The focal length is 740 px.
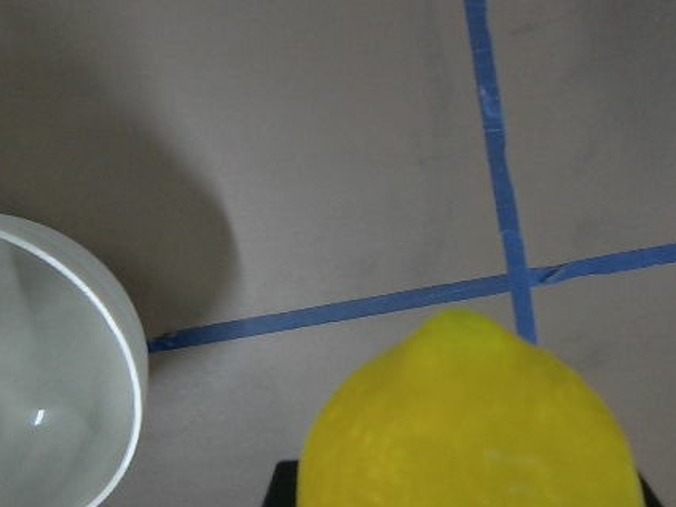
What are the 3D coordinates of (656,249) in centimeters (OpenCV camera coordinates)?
(15.7, -0.2, 35.6)

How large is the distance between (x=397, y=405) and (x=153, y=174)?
26.1 cm

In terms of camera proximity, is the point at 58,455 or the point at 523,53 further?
the point at 58,455

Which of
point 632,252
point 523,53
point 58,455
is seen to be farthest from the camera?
point 58,455

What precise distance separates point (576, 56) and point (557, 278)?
0.355 feet

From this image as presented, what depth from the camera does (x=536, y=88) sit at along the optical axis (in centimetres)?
33.5

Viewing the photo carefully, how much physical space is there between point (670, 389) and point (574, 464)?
0.975ft

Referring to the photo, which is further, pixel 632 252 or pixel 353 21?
pixel 632 252

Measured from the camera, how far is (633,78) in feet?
1.084

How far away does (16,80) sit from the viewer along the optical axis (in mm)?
349

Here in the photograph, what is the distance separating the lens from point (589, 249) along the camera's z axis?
358 millimetres

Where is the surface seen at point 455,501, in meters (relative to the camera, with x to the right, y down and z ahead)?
(0.018, 0.038, 0.114)

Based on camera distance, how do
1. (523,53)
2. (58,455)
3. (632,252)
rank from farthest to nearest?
1. (58,455)
2. (632,252)
3. (523,53)

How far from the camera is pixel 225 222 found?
0.365m

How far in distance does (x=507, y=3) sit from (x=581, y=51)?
40 mm

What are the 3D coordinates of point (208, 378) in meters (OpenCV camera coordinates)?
(-0.067, 0.065, 0.394)

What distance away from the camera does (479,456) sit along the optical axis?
11.7cm

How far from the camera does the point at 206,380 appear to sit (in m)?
0.394

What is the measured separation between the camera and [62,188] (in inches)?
14.38

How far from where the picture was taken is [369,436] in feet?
0.410

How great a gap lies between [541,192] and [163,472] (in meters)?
0.251

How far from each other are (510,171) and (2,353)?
27.1 centimetres
